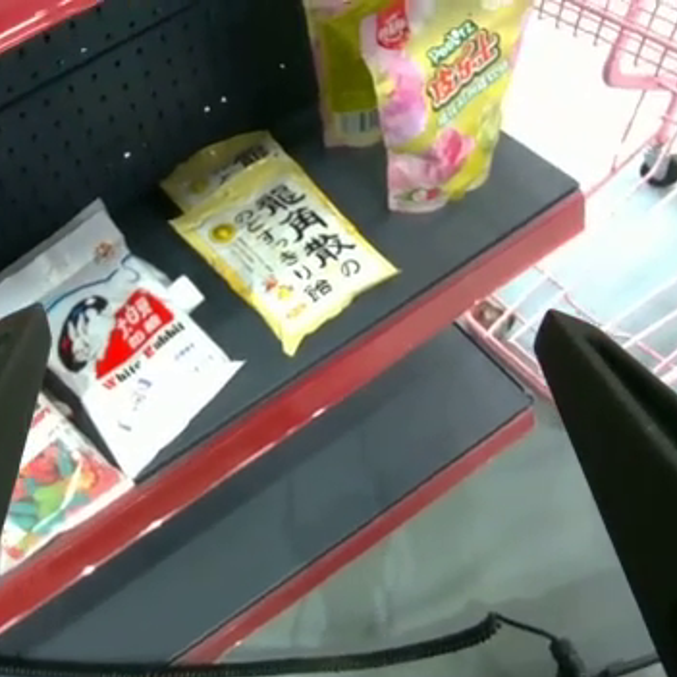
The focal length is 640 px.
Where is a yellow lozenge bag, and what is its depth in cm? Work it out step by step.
Location: (270, 232)
Endpoints: (235, 290), (331, 203)
Span in the image = sqrt((331 - 235)^2 + (290 - 203)^2) = 130 px
Actual span ≈ 13.0 cm
Depth = focal length * actual span / span in the image = 640 * 13.0 / 130 = 64.0 cm
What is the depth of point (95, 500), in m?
0.53
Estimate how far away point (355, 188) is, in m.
0.66
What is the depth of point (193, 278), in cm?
62.8
